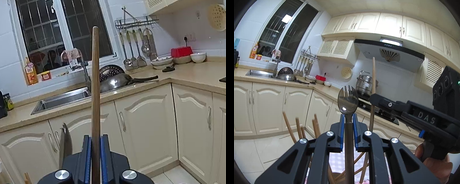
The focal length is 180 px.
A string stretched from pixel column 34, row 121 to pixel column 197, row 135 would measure 1041 mm.
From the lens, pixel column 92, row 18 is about 1661 mm away.
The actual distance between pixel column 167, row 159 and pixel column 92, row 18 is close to 1467 mm.
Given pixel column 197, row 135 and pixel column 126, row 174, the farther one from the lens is pixel column 197, row 135.
